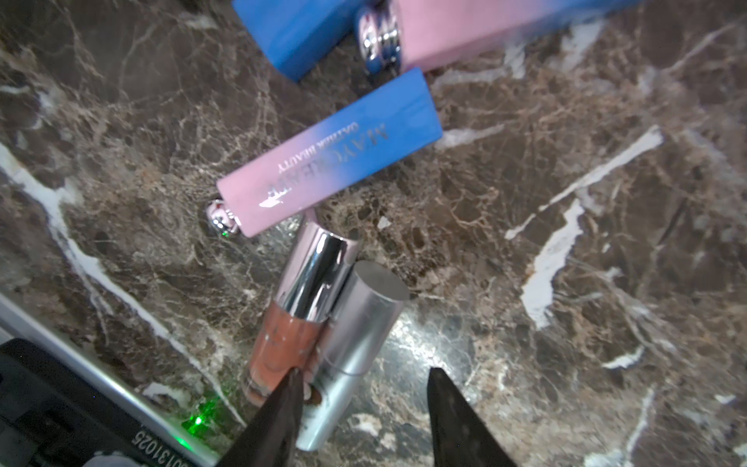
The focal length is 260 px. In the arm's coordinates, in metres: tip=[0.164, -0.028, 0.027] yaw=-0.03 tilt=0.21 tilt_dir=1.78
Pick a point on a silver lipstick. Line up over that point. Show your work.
Silver lipstick: at (360, 319)
Going straight down, the gripper lands at: (365, 378)
Error right in the picture ≈ -0.002 m
Error up in the picture ≈ 0.024 m
Picture right, in the arm's axes = (cos(yaw), sin(yaw)) = (cos(-0.03), sin(-0.03)) = (1.000, -0.030)
Picture up, in the arm's axes = (-sin(yaw), cos(yaw)) = (0.030, 1.000)
Move = error right * picture right + error up * picture up = -0.002 * (1.000, -0.030) + 0.024 * (0.030, 1.000) = (-0.001, 0.024) m
Goal = tip + move = (0.164, -0.028) + (-0.001, 0.024) = (0.163, -0.004) m
Length of the move = sqrt((-0.001)^2 + 0.024^2) = 0.024 m
Already lined up (within 0.02 m)? 0.024 >= 0.02, so no
